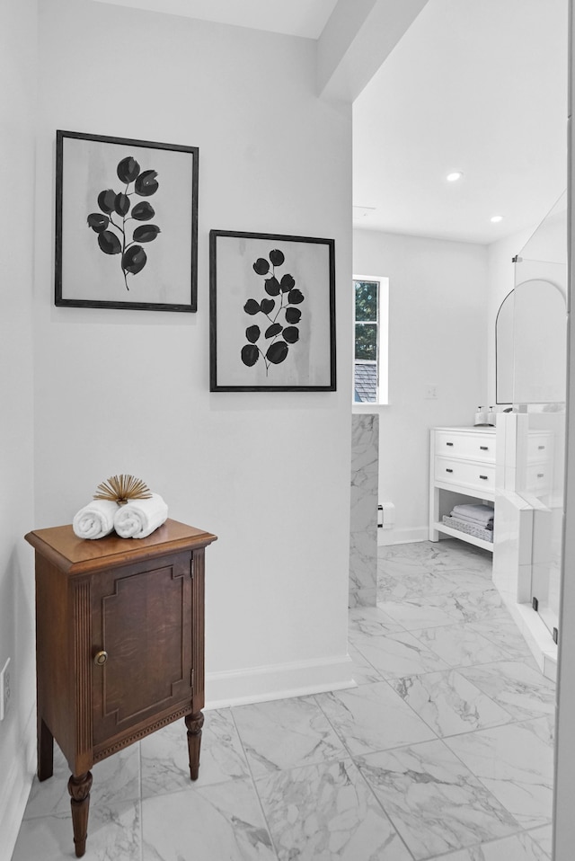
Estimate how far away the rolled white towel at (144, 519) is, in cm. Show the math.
Endpoints: (114, 517), (168, 516)
Actual size ≈ 14.8 cm
Apparent size = √((168 − 114)² + (517 − 516)²) = 54 px
Focal length ≈ 530 px
Distance = focal length × actual size / apparent size = 530 × 14.8 / 54 = 145.3 cm
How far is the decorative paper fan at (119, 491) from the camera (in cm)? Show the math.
Endpoints: (94, 498), (147, 485)
Actual size ≈ 16.4 cm
Apparent size = √((147 − 94)² + (498 − 485)²) = 55 px
Distance = focal length × actual size / apparent size = 530 × 16.4 / 55 = 158.0 cm
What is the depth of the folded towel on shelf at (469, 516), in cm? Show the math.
Endpoints: (450, 512), (493, 525)
Actual size ≈ 33.1 cm
Apparent size = √((493 − 450)² + (525 − 512)²) = 45 px
Distance = focal length × actual size / apparent size = 530 × 33.1 / 45 = 389.8 cm
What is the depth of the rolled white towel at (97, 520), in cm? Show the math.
Endpoints: (72, 520), (113, 520)
Actual size ≈ 11.2 cm
Apparent size = 113 − 72 = 41 px
Distance = focal length × actual size / apparent size = 530 × 11.2 / 41 = 144.8 cm
